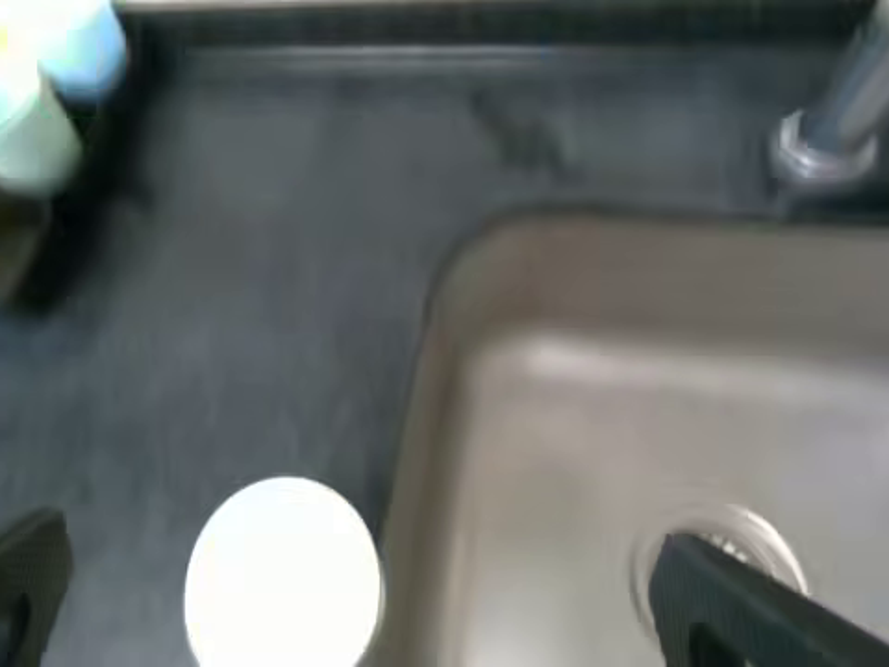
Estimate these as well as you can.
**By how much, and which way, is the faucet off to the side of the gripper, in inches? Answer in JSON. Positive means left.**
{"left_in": -9.9}

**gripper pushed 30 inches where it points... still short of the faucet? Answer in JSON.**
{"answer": false}

